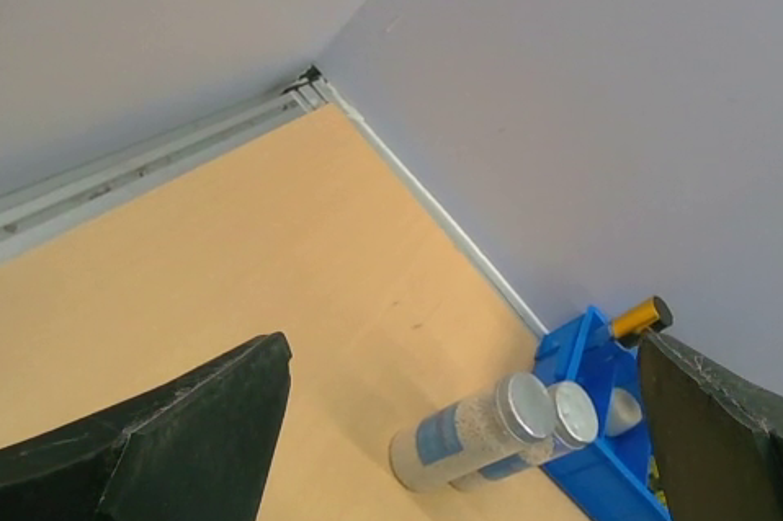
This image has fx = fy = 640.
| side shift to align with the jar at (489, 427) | 7 mm to the right. |
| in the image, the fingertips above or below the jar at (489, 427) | Above. |
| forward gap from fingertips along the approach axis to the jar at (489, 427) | 144 mm. |
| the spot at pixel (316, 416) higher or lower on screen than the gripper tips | Lower. |
